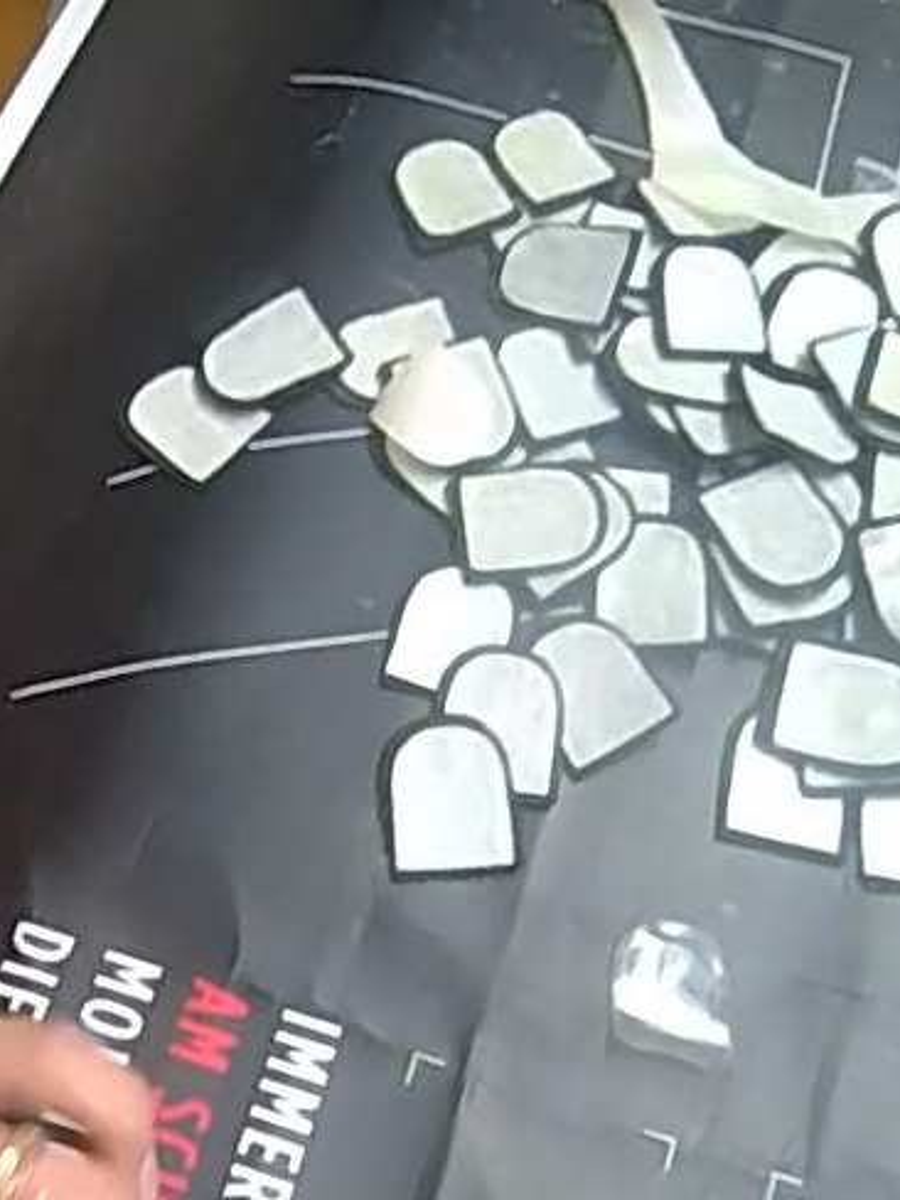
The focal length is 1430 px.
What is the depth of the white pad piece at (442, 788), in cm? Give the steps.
Opposite edges: (451, 718), (451, 875)
True span: about 3.3 cm
Span in pixels = 875 - 718 = 157 px
Depth = focal length * true span / span in pixels = 1430 * 3.3 / 157 = 30.1 cm
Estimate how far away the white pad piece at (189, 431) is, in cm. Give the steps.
Opposite edges: (138, 388), (240, 452)
True span: about 2.9 cm
Span in pixels = sqrt((240 - 138)^2 + (452 - 388)^2) = 120 px
Depth = focal length * true span / span in pixels = 1430 * 2.9 / 120 = 34.6 cm
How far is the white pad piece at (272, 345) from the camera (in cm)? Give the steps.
Opposite edges: (207, 387), (323, 320)
True span: about 3.2 cm
Span in pixels = sqrt((323 - 207)^2 + (387 - 320)^2) = 134 px
Depth = focal length * true span / span in pixels = 1430 * 3.2 / 134 = 34.1 cm
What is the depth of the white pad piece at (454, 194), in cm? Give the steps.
Opposite edges: (428, 142), (472, 230)
True span: about 2.5 cm
Span in pixels = sqrt((472 - 428)^2 + (230 - 142)^2) = 98 px
Depth = focal length * true span / span in pixels = 1430 * 2.5 / 98 = 36.5 cm
